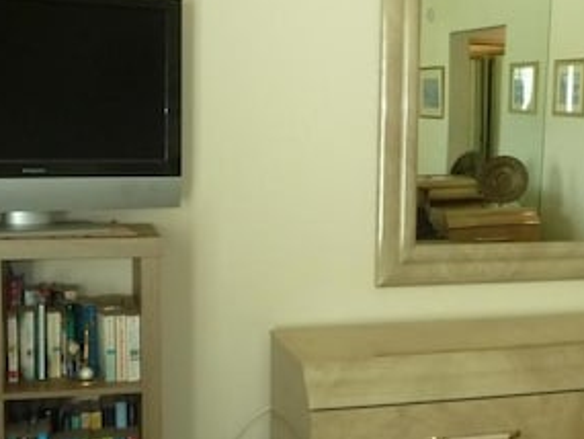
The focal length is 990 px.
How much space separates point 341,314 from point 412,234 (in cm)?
30

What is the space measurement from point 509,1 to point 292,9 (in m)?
0.63

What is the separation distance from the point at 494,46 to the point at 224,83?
773mm

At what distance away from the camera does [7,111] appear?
7.63ft

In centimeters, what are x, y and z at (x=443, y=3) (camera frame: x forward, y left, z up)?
(275, -42, 61)

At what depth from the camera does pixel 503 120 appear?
9.19ft

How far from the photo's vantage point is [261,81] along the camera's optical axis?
2.68 meters

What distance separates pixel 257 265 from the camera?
8.98 ft

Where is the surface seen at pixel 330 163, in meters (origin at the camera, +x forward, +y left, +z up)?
(2.75, -0.11, 0.16)

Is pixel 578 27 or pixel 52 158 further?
pixel 578 27

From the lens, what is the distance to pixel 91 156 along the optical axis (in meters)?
2.40

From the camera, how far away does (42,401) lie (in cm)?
258

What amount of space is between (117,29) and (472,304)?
1268 mm

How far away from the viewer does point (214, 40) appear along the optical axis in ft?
8.67

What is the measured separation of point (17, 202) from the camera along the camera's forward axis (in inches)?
92.9

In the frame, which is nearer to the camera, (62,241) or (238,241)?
(62,241)

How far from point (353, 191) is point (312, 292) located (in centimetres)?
30

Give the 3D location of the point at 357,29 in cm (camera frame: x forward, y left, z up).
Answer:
(273, -18, 52)

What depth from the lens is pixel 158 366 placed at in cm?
238

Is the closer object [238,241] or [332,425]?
[332,425]

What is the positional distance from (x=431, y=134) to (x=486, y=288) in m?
0.49
